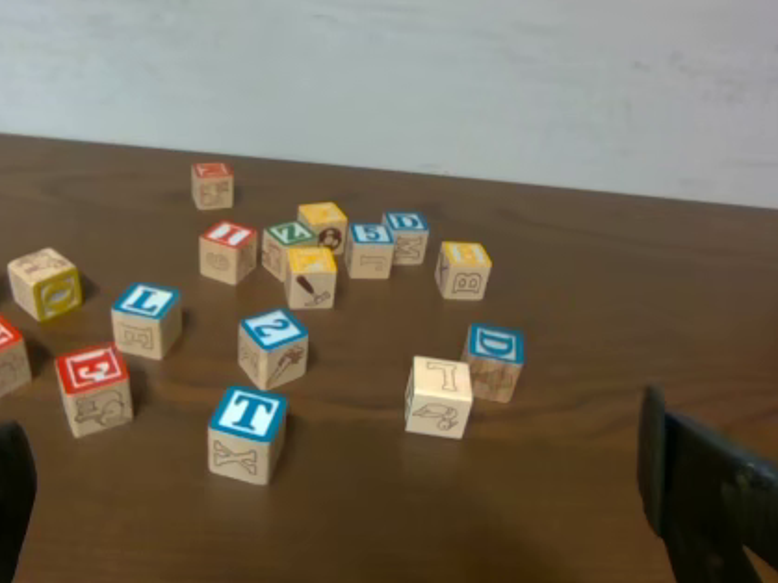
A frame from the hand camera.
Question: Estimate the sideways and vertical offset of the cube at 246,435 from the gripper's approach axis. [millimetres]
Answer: Left by 40mm, down by 115mm.

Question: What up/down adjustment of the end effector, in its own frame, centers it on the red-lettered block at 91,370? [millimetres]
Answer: Down by 103mm.

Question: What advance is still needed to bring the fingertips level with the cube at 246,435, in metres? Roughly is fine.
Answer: 0.14m.

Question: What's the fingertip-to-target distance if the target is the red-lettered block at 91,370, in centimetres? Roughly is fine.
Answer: 24cm.

